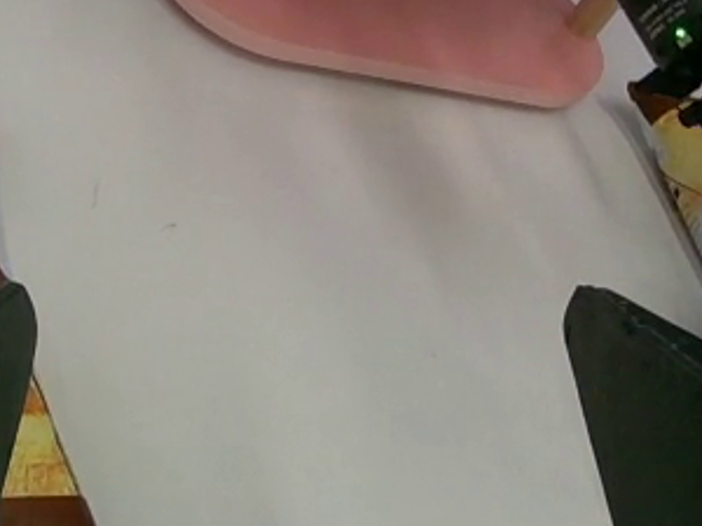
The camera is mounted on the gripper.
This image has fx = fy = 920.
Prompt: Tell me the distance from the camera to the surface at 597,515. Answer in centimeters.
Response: Around 53.7cm.

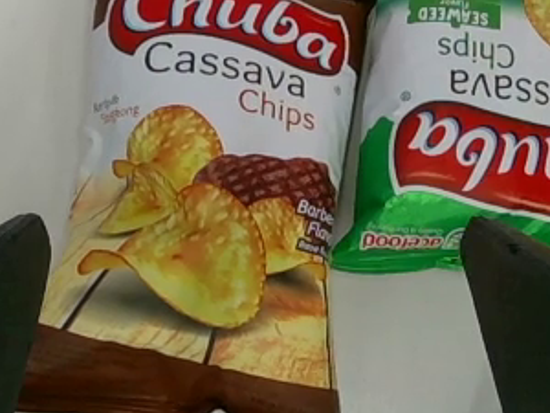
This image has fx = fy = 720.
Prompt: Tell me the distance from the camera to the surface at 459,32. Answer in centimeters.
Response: Around 37.4cm.

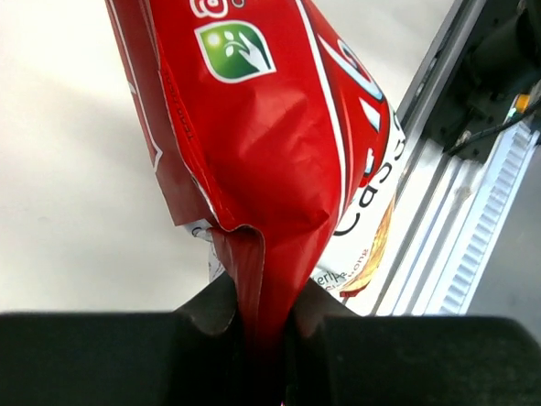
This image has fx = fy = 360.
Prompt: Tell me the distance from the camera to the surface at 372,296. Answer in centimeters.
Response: Around 32.2cm.

